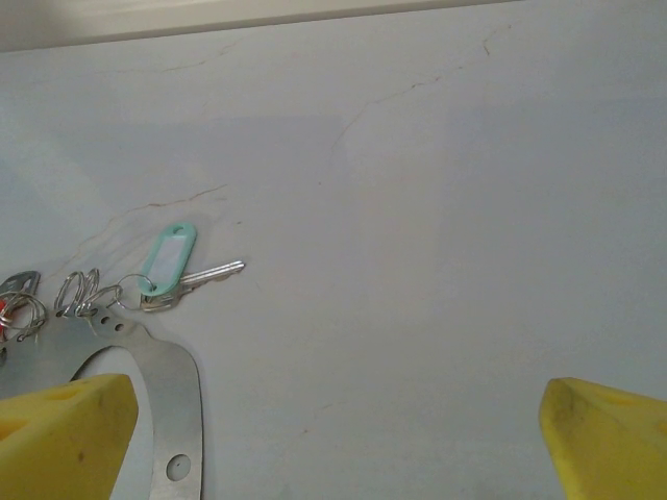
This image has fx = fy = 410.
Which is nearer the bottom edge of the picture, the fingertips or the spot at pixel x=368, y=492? The spot at pixel x=368, y=492.
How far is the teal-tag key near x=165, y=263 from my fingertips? Approximately 15.3 cm.
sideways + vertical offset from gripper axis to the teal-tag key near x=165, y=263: Left: 9.0 cm and down: 3.1 cm.
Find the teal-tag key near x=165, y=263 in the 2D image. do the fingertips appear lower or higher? Lower.
